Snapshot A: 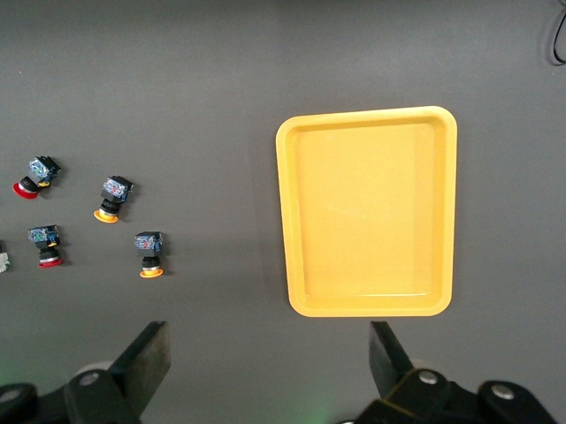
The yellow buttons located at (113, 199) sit 58.9 centimetres from the camera.
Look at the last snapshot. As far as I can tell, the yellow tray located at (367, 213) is 56.1 centimetres from the camera.
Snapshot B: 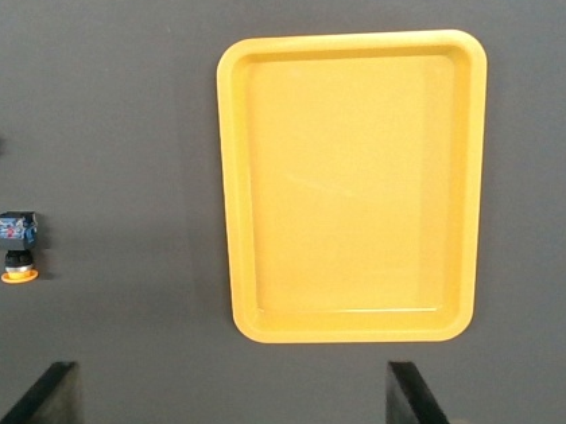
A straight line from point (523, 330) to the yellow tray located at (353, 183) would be 26.6 centimetres long.
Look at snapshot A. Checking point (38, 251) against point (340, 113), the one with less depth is point (340, 113).
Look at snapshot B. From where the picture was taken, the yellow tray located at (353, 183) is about 57.3 centimetres away.
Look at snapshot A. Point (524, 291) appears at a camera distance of 55.9 centimetres.
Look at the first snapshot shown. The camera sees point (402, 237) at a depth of 56.3 centimetres.
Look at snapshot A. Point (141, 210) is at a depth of 61.9 centimetres.
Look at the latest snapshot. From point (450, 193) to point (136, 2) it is 38.9 centimetres.
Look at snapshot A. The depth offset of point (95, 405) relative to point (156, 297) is -56.4 centimetres.
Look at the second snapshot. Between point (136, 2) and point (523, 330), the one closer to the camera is point (136, 2).
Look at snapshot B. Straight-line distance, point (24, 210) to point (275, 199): 29.5 centimetres.
